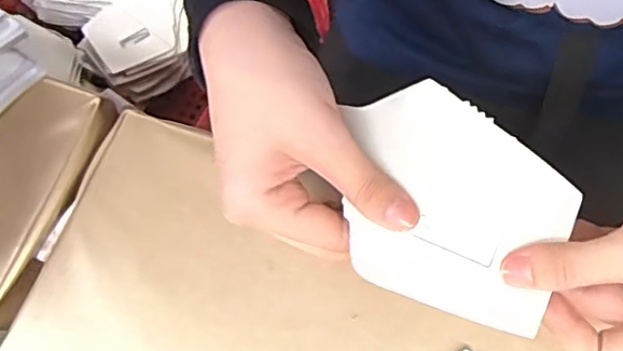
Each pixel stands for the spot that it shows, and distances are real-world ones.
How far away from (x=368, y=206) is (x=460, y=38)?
7.72 inches

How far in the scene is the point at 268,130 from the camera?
251 millimetres

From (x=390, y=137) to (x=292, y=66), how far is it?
0.06 m

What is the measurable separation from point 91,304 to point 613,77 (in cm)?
33.1

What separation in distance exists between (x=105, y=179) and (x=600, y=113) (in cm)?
30.5

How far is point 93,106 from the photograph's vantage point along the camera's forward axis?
1.295 feet

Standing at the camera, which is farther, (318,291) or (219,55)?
(318,291)

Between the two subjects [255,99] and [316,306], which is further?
[316,306]

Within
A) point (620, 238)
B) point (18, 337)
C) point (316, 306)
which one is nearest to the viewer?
point (620, 238)

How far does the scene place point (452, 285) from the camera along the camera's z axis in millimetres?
249

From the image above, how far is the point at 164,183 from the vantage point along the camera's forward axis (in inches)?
14.50

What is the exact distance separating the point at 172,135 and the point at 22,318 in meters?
0.13

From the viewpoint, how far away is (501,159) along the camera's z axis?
0.846 feet

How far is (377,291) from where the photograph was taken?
32.1cm

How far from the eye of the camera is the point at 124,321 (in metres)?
0.35

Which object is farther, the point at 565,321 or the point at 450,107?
the point at 450,107

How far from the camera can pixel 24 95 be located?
0.41m

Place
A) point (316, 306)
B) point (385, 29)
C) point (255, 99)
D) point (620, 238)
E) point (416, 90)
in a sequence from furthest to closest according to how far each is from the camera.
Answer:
point (385, 29) → point (316, 306) → point (416, 90) → point (255, 99) → point (620, 238)

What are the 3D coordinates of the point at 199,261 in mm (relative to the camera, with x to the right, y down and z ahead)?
(-59, 48, 351)

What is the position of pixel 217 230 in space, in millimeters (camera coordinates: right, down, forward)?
(-50, 31, 353)

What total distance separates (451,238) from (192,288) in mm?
156

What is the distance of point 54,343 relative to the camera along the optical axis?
35.5cm

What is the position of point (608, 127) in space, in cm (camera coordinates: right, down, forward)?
(19.1, -3.1, 36.8)
